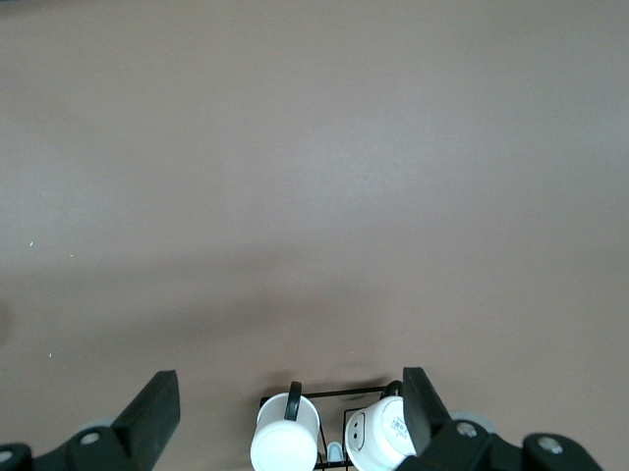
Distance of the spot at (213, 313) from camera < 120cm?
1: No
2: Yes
2
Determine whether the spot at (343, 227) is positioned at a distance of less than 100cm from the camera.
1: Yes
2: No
1
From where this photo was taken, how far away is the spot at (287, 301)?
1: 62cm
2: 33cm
1
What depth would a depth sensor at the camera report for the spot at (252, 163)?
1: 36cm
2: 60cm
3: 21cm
2
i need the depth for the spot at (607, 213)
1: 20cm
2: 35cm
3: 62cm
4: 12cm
3
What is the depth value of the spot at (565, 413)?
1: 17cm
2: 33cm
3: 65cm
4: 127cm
3
